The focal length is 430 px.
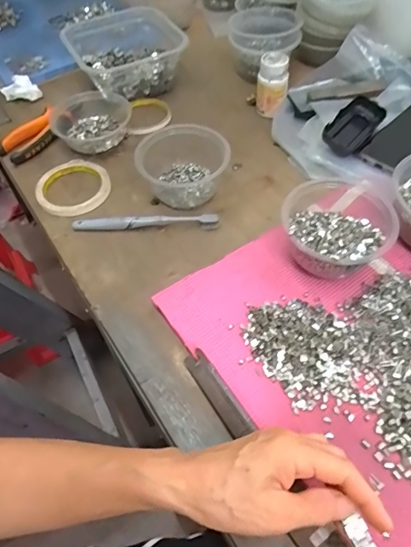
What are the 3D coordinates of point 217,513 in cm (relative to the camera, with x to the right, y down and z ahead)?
(0.7, 15.2, 27.3)

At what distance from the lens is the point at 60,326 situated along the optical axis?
1038 mm

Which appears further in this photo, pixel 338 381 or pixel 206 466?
pixel 338 381

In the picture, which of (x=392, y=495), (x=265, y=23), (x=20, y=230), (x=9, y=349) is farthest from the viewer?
(x=20, y=230)

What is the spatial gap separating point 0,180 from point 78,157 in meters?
1.039

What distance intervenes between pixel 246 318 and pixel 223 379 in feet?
0.221

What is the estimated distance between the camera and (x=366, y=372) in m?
0.400

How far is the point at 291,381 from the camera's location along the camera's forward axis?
398mm

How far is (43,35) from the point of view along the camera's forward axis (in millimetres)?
832

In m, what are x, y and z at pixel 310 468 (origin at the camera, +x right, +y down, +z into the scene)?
(0.069, 0.129, 0.284)

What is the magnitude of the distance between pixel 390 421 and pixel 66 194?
0.468 meters

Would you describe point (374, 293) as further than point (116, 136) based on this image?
No

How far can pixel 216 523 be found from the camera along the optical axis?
274 millimetres

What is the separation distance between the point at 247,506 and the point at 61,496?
5.26 inches

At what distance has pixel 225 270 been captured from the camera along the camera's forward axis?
0.476 m

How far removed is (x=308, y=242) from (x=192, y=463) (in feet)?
0.780

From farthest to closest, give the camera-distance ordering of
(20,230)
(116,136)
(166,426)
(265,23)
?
(20,230)
(265,23)
(116,136)
(166,426)

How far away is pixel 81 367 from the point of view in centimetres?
101.2

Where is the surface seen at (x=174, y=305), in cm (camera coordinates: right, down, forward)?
(-3.3, 3.4, 45.6)

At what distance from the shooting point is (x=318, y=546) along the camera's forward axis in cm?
32.1

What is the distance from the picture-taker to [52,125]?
62.2 cm

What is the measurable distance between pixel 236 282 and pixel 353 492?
0.235 m

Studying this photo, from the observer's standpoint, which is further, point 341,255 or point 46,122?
point 46,122
